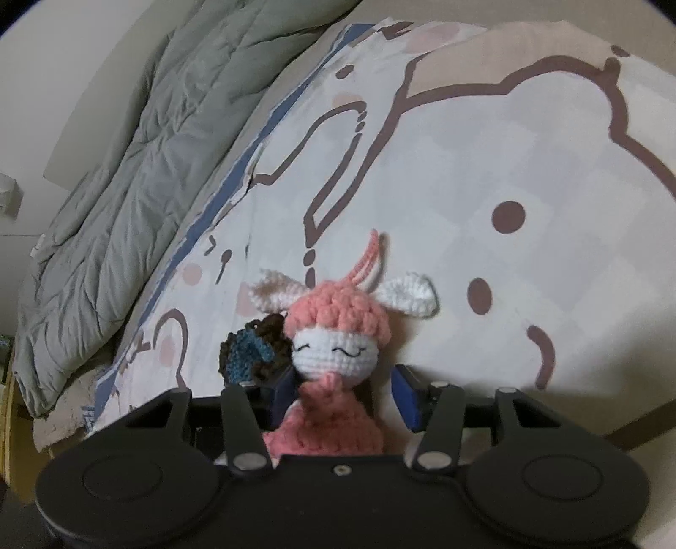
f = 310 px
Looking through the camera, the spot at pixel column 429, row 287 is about 164mm away.
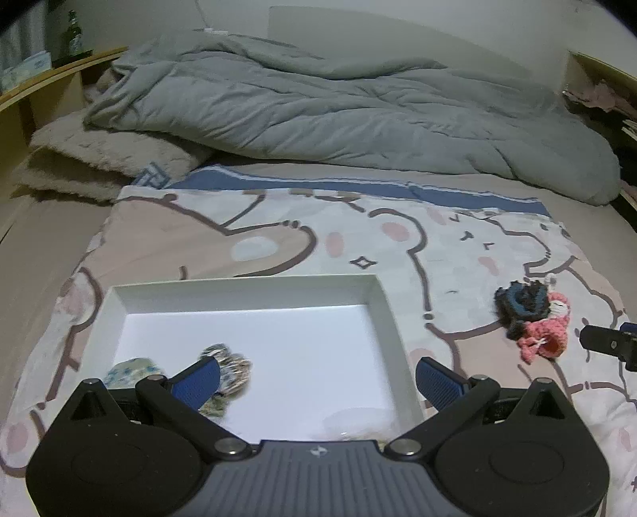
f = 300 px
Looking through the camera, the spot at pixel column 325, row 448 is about 61mm away.
